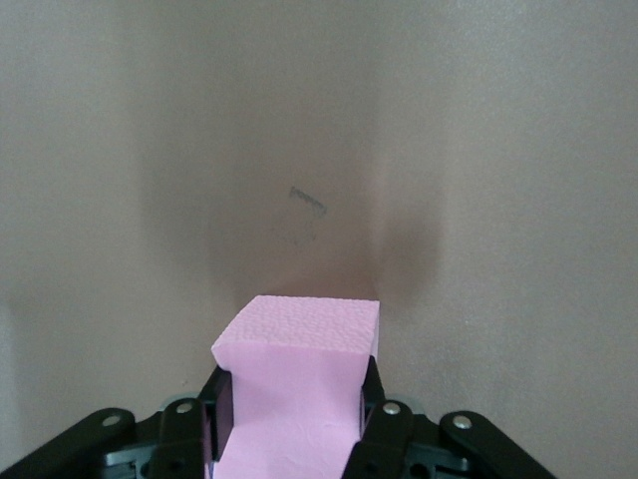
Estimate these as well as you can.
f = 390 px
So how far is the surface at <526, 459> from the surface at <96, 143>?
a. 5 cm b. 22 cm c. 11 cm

b.

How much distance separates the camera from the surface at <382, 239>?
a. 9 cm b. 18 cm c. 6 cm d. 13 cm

b.

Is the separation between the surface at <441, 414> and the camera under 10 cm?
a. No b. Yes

a.

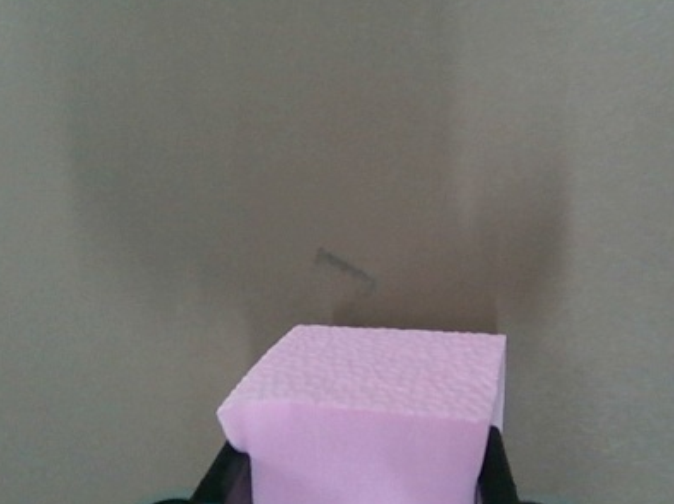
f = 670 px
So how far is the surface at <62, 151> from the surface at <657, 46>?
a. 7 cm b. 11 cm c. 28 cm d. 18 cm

d.

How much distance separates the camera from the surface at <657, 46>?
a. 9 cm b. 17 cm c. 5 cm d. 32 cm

b.

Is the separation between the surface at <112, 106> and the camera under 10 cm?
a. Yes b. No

b.

